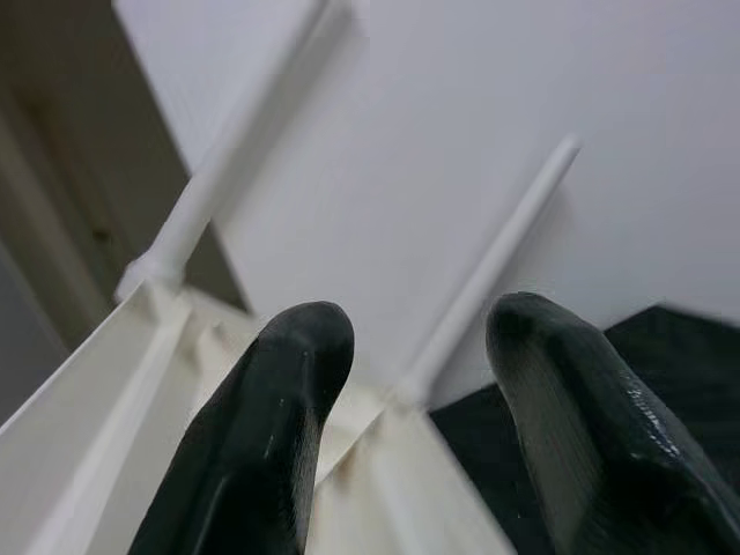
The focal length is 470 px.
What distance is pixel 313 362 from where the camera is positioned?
2.90 inches

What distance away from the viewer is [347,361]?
0.311 feet

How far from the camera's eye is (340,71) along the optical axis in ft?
1.670

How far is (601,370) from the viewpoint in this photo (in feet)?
0.216

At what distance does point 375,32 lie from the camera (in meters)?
0.508

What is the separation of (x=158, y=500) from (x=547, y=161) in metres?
0.576

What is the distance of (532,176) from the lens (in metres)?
0.561

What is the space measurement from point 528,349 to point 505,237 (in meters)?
0.498

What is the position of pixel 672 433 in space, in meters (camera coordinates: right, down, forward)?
(0.038, 0.020, 0.059)

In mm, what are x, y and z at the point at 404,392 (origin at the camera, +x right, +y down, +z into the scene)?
(37, 136, 558)

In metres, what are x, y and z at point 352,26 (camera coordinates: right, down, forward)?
(-0.022, -0.270, 0.504)

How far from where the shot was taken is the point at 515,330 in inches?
3.53

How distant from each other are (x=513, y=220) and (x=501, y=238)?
2.7 cm

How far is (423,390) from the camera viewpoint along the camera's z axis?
0.563 meters

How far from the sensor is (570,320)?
0.078 metres
